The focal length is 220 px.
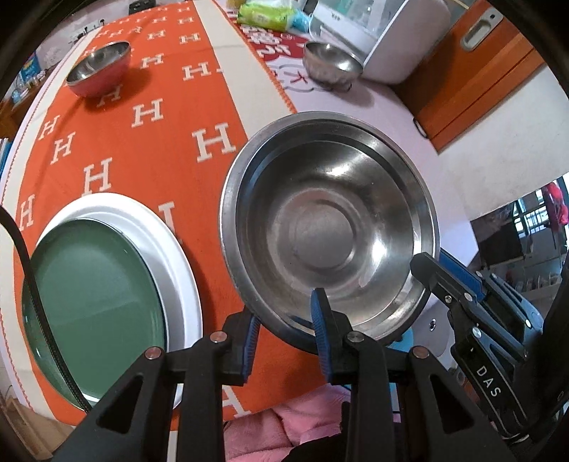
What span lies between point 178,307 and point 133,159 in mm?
173

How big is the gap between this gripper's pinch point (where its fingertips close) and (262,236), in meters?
0.041

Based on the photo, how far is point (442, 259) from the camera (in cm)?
13.2

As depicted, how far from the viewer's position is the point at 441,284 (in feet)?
0.351

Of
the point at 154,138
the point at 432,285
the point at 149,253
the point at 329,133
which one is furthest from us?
the point at 154,138

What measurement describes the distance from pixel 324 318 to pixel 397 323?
0.067 m

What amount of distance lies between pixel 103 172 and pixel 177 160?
0.096 meters

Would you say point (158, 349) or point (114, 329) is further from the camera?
point (114, 329)

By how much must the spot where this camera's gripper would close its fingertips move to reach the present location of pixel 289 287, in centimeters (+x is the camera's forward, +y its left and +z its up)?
(1.4, -0.4, 0.4)

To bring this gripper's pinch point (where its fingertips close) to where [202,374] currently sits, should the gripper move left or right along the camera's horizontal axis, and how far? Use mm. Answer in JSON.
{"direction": "left", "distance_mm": 26}

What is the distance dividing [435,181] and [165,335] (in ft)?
1.413

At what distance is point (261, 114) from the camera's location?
24.8 cm

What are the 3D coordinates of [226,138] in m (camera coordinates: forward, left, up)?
(0.226, 0.066, 0.118)

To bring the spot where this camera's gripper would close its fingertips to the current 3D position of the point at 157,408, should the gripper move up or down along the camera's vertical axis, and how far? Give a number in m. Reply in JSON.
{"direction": "down", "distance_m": 0.017}

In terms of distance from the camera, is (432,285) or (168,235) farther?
(168,235)

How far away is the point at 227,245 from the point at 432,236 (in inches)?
5.45

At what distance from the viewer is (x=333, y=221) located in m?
0.163

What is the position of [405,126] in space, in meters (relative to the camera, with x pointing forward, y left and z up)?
(0.331, -0.231, 0.220)

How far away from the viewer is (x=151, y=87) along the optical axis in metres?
0.221

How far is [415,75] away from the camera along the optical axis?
31.1 centimetres

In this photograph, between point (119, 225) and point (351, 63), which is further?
point (351, 63)

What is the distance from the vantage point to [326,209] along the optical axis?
163 mm

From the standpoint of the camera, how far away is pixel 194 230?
0.628 ft

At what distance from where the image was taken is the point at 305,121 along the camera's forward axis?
4.72 inches

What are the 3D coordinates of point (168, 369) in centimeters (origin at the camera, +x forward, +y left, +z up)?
(6.4, 4.4, -4.8)

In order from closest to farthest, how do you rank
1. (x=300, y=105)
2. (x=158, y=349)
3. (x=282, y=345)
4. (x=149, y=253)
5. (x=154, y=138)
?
(x=158, y=349) → (x=149, y=253) → (x=282, y=345) → (x=154, y=138) → (x=300, y=105)

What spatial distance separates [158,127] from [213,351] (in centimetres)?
26.1
